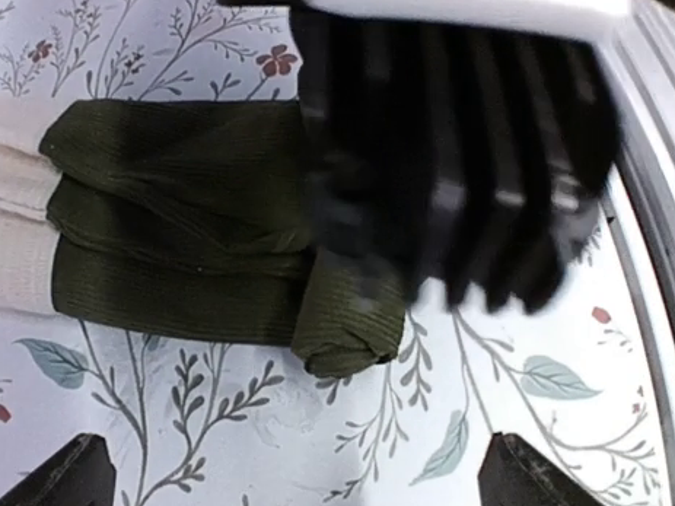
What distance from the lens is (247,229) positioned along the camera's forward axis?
159mm

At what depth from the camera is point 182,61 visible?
202 mm

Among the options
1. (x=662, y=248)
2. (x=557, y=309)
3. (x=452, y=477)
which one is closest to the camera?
(x=452, y=477)

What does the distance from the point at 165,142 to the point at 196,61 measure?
0.194 ft

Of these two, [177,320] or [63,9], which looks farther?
[63,9]

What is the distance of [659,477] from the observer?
149 millimetres

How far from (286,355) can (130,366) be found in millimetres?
53

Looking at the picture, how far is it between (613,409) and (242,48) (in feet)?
0.696

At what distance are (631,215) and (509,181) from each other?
0.691 feet

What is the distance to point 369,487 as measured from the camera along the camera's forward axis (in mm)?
147

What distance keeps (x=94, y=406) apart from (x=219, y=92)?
0.133 m

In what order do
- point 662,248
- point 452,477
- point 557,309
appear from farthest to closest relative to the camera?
point 662,248, point 557,309, point 452,477

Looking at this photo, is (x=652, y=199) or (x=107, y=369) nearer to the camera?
(x=107, y=369)

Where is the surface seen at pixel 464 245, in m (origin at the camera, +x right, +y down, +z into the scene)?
(0.012, -0.001, 0.046)

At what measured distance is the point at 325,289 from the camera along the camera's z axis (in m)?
0.140

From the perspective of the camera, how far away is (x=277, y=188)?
6.35 inches

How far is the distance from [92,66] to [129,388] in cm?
14.7

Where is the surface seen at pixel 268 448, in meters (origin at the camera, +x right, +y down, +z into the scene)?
(-0.021, 0.063, 0.149)

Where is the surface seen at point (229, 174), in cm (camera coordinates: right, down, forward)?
(-3.6, -2.6, 16.2)

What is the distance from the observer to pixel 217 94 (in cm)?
19.6

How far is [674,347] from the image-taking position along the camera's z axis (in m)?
0.186

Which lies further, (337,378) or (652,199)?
(652,199)

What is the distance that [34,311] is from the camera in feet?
0.502
